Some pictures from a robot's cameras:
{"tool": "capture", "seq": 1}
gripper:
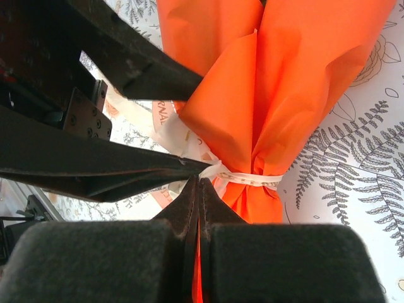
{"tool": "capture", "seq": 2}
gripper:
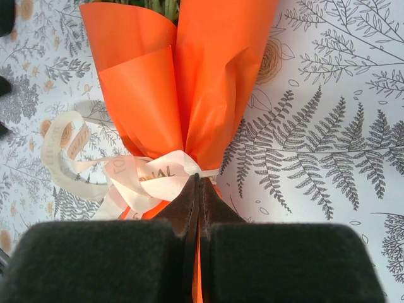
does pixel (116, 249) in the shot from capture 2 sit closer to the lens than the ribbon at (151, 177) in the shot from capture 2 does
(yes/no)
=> Yes.
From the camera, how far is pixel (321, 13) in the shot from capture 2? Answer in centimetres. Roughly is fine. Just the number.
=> 19
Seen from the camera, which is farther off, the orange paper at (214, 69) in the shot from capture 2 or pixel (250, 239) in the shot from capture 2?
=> orange paper at (214, 69) in the shot from capture 2
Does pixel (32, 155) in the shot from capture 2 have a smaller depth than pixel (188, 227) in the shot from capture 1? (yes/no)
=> No.
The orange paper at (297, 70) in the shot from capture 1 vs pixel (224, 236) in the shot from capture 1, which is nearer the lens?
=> pixel (224, 236) in the shot from capture 1
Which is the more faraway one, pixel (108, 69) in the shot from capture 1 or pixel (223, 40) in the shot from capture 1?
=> pixel (223, 40) in the shot from capture 1
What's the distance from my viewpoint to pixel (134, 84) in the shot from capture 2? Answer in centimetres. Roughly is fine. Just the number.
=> 17
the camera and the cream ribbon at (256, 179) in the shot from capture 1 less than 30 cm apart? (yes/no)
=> Yes.
